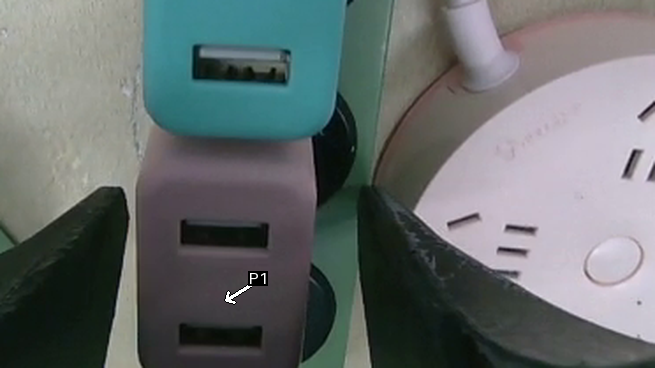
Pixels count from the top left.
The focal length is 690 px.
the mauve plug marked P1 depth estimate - 0.101 metres
